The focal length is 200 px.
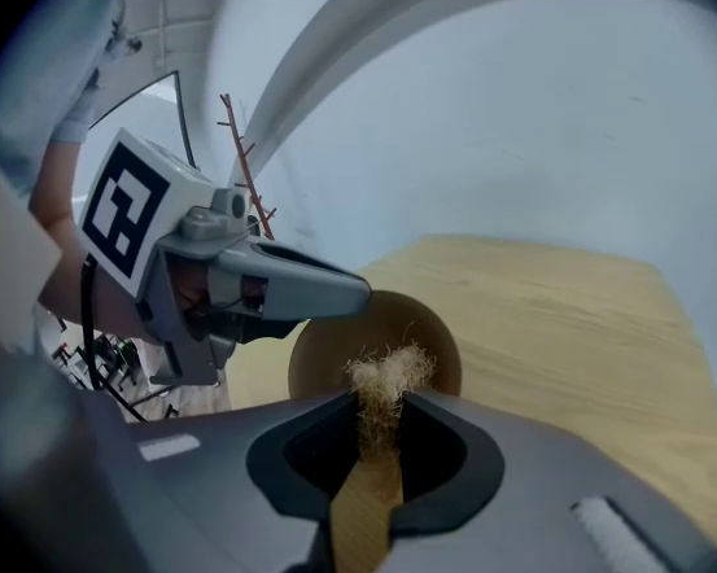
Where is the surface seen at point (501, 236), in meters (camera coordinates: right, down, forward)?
(0.336, -0.122, 0.388)

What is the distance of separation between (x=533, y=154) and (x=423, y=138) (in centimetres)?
26.7

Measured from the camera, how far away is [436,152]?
0.411 meters

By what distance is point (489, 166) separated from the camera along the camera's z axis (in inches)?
13.20

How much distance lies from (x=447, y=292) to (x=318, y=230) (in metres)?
0.920

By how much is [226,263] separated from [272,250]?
57 millimetres

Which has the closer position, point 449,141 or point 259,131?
point 449,141

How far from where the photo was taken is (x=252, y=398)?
20.7 centimetres

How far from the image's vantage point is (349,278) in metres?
0.138

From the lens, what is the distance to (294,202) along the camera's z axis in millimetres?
1110

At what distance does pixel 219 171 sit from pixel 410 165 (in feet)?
8.215

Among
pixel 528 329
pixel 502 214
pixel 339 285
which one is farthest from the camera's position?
pixel 502 214

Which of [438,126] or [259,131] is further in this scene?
[259,131]

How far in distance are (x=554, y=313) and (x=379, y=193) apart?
593mm

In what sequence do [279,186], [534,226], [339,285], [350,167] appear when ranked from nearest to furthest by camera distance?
[339,285]
[534,226]
[350,167]
[279,186]

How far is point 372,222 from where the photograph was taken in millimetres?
711

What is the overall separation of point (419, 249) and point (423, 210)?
156 millimetres

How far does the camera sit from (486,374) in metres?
0.142

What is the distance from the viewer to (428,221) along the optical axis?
53.0cm

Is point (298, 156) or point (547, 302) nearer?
point (547, 302)

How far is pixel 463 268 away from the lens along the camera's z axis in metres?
0.314

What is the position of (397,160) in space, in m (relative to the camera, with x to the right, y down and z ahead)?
(0.105, -0.368, 0.505)

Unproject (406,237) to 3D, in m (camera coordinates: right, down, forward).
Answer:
(0.157, -0.163, 0.626)
